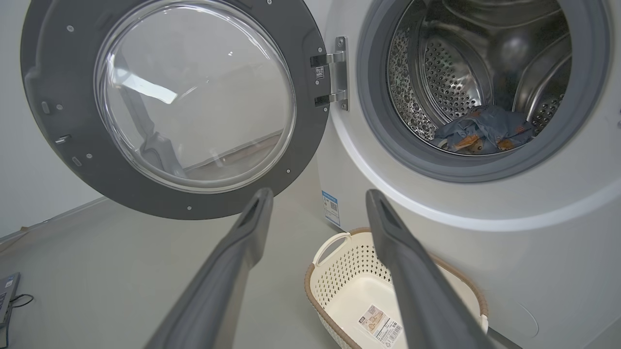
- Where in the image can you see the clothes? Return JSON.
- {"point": [484, 131]}
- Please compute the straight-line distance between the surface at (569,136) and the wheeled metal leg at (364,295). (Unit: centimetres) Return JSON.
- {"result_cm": null}
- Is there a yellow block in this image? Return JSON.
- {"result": false}
